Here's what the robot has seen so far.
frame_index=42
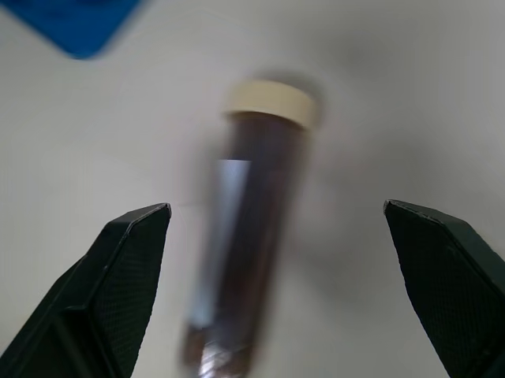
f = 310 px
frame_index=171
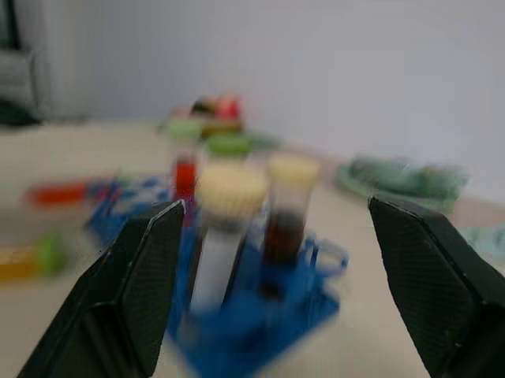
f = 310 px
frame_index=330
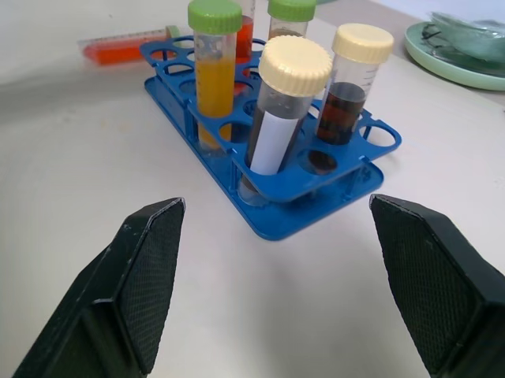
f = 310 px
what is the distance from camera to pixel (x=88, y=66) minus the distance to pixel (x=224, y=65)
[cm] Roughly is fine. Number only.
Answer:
16
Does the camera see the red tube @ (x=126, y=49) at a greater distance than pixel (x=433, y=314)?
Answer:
yes
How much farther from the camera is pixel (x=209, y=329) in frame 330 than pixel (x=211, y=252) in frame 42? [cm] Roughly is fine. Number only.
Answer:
5
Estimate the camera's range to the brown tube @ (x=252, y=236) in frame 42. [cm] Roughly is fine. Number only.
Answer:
12
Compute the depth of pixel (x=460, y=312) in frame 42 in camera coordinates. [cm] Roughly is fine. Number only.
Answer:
7
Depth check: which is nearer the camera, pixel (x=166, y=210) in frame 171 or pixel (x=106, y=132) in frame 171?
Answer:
pixel (x=166, y=210) in frame 171
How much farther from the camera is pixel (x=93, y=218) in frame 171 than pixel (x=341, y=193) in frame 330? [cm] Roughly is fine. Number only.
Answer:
7
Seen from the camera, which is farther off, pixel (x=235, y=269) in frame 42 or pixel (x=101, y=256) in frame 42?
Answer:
pixel (x=235, y=269) in frame 42
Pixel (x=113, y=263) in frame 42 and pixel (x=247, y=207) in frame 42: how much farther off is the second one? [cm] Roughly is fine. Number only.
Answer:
5
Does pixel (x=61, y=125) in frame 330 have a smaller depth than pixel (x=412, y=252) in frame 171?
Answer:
no
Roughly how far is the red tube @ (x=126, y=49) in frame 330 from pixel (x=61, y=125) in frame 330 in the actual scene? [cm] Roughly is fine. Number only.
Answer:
13
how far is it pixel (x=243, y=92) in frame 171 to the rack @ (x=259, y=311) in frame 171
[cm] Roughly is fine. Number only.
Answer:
74
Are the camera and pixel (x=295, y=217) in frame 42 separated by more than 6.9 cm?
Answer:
yes
